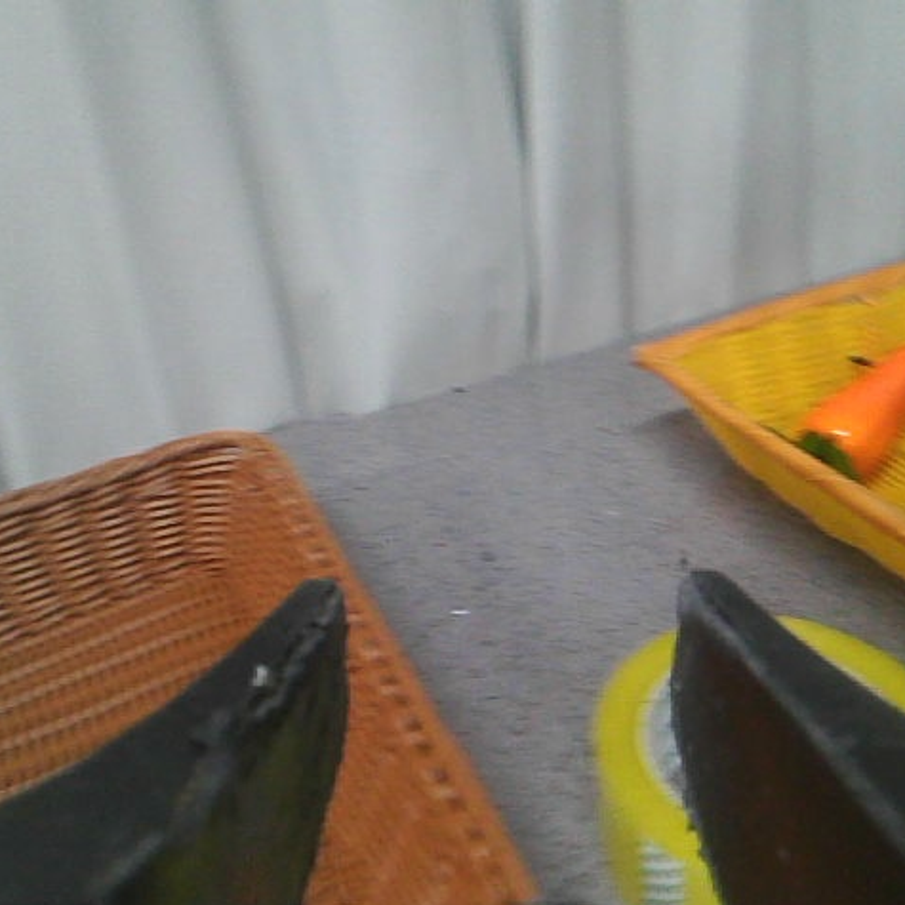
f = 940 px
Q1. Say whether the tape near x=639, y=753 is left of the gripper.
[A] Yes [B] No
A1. [B] No

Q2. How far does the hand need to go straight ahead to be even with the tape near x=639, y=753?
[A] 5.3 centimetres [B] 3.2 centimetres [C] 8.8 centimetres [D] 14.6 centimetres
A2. [D] 14.6 centimetres

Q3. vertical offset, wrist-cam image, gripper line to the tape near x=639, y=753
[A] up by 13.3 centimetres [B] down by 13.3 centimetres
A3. [B] down by 13.3 centimetres

